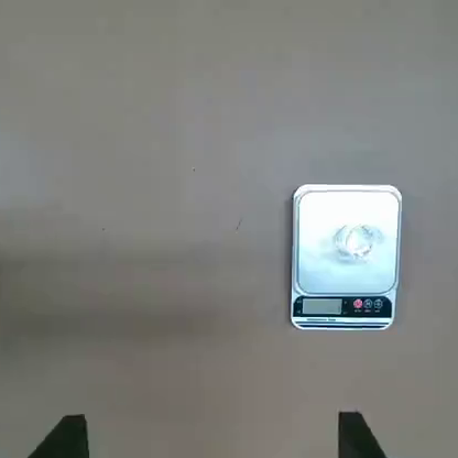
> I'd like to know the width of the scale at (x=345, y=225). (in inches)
6 inches
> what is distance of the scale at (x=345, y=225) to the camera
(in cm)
57 centimeters
